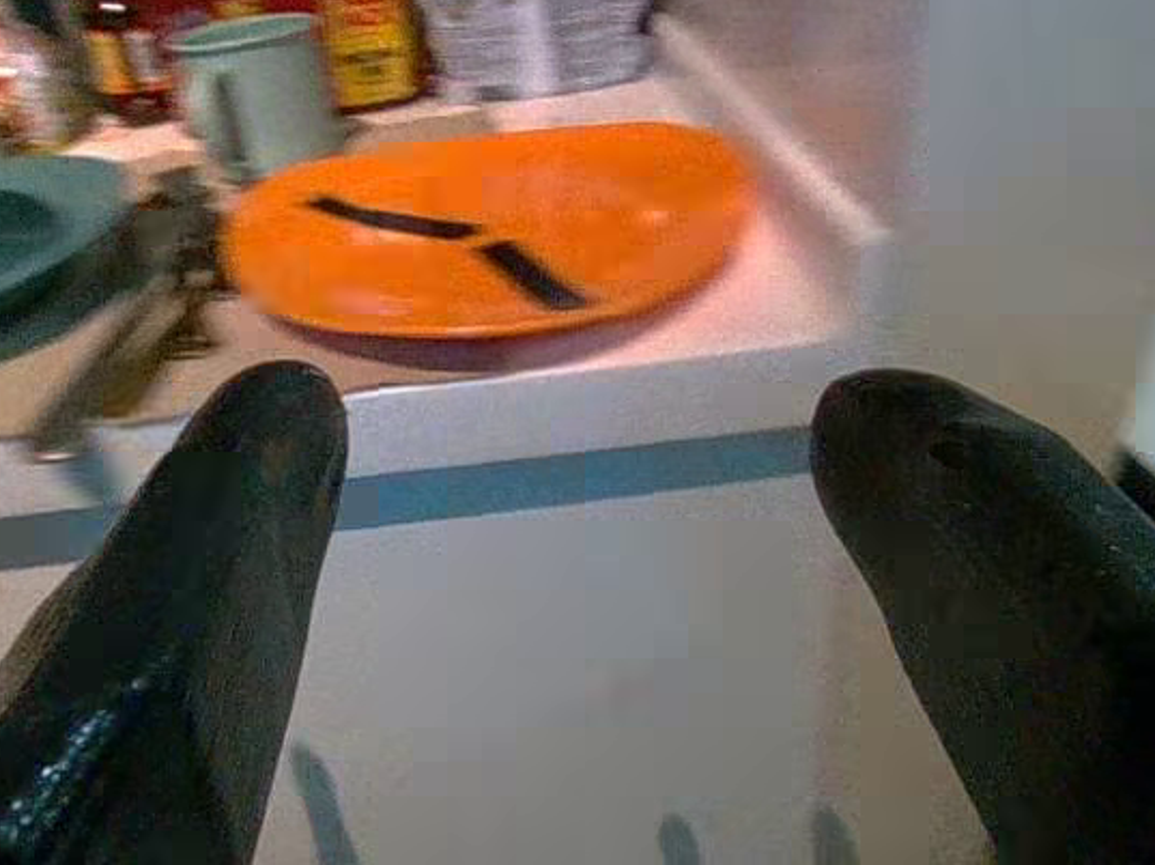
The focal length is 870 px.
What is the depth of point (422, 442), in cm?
29.9
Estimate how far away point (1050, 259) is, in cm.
26.9
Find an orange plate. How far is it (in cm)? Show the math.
Position in the image: (504, 235)
Edges: (228, 263), (746, 211)
Span in pixels = √((746 - 228)² + (263 - 211)²) = 521 px
Actual span ≈ 21.2 cm
Depth = focal length × actual span / span in pixels = 870 × 21.2 / 521 = 35.4 cm
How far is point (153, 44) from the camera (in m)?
0.615
